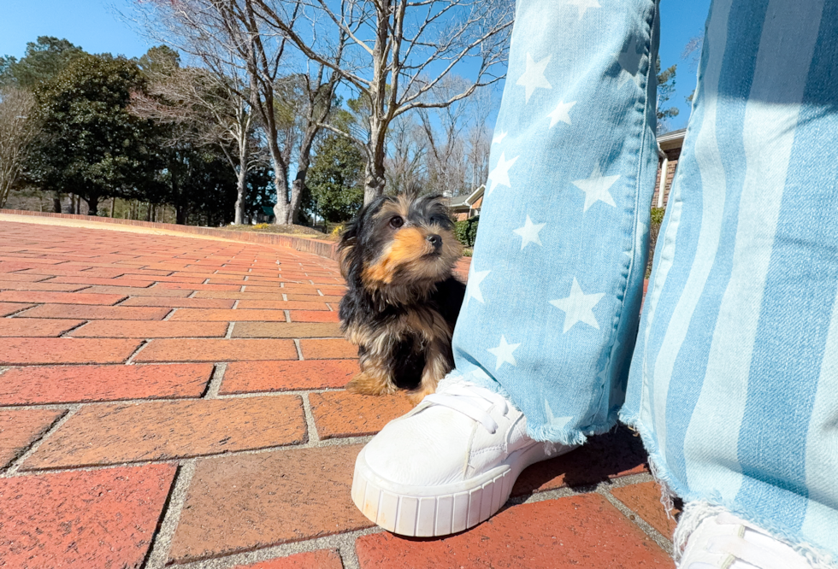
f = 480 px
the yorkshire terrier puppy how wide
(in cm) 12.9 cm.
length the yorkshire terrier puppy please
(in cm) 22.5 cm.
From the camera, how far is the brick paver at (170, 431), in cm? 35.2 cm.
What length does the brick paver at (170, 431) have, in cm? 21.1 cm.
